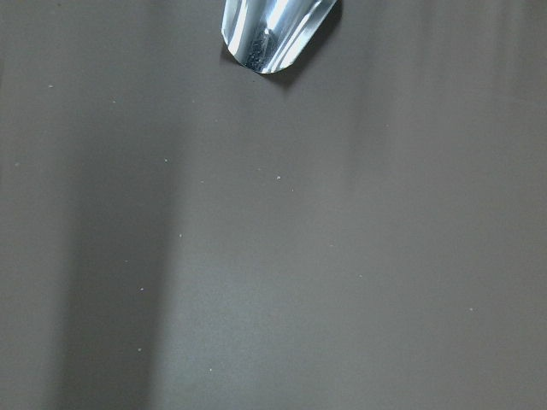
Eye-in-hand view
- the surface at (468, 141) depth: 14.7 inches
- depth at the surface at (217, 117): 14.0 inches
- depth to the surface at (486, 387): 15.1 inches
